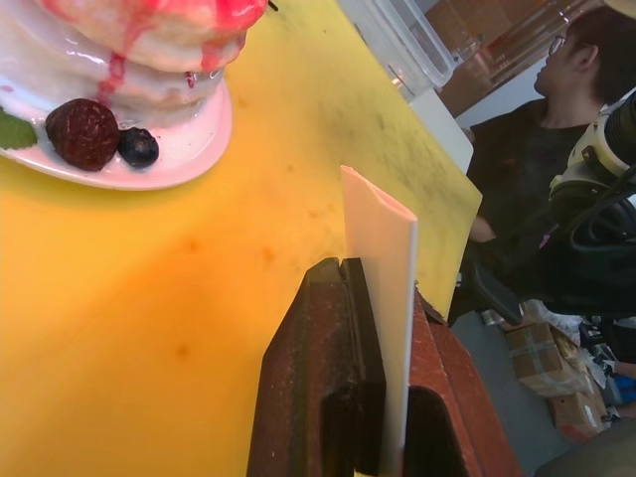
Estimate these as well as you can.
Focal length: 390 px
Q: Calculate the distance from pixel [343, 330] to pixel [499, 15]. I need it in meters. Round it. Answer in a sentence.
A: The vector from pixel [343, 330] to pixel [499, 15] has a length of 1.57 meters.
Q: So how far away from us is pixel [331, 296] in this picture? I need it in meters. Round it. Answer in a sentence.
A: Pixel [331, 296] is at a depth of 0.07 meters.
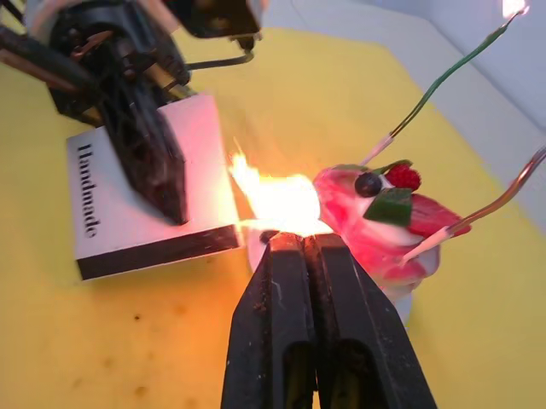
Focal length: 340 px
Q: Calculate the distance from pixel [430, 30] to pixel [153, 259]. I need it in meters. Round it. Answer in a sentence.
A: The vector from pixel [430, 30] to pixel [153, 259] has a length of 0.81 meters.
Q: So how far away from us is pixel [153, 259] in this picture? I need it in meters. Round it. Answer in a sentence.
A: Pixel [153, 259] is at a depth of 0.16 meters.
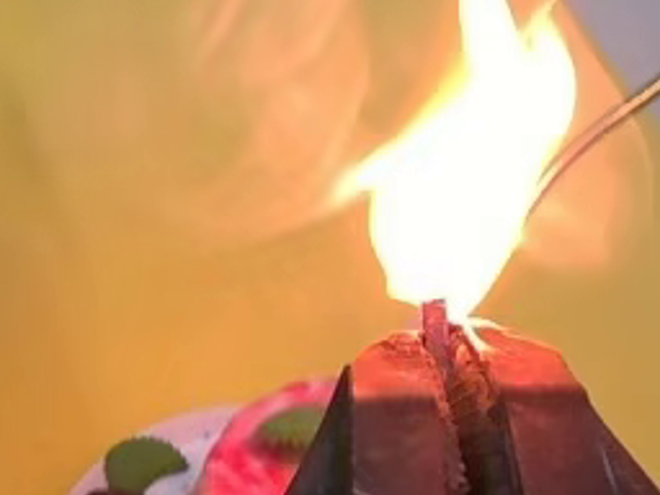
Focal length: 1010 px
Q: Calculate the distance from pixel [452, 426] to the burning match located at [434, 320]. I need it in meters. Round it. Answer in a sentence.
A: The vector from pixel [452, 426] to the burning match located at [434, 320] has a length of 0.02 meters.
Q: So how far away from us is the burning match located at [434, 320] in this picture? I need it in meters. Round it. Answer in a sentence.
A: The burning match located at [434, 320] is at a depth of 0.10 meters.
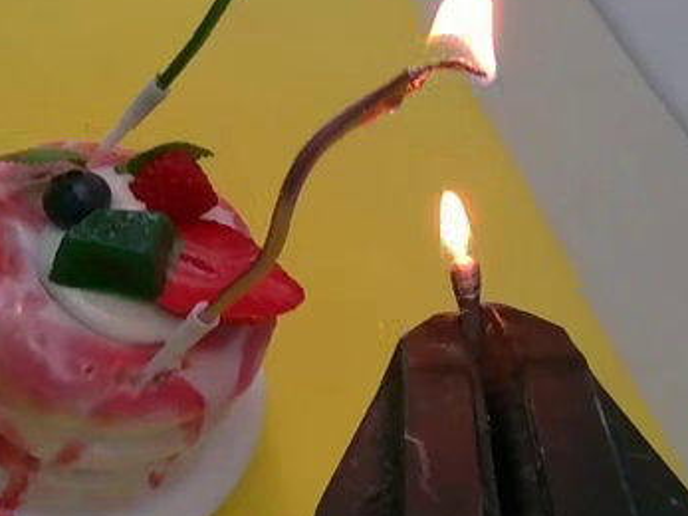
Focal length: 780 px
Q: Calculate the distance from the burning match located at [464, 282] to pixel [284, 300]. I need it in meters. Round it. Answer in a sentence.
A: The vector from the burning match located at [464, 282] to pixel [284, 300] has a length of 0.10 meters.
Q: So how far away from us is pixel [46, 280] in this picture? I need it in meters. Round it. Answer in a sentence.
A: Pixel [46, 280] is at a depth of 0.19 meters.
